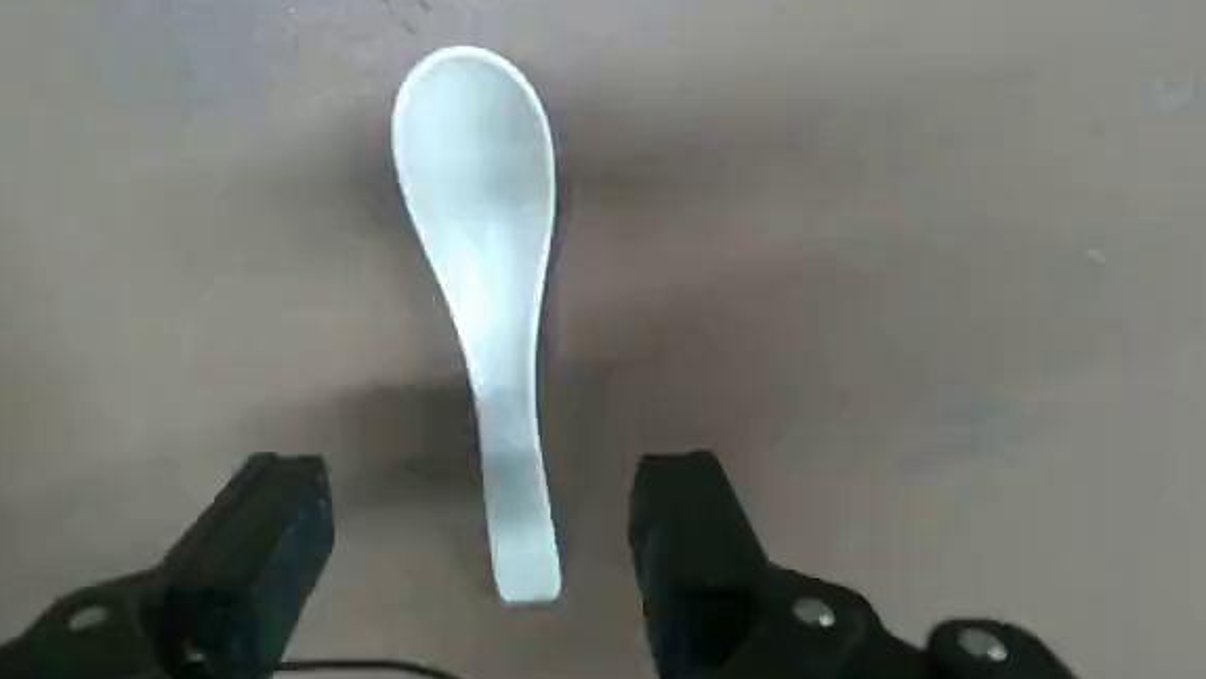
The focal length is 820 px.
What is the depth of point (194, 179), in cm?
19.8
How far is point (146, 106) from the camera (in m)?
0.194
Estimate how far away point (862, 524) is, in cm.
21.7
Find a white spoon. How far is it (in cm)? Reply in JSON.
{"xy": [471, 122], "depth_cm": 18.9}
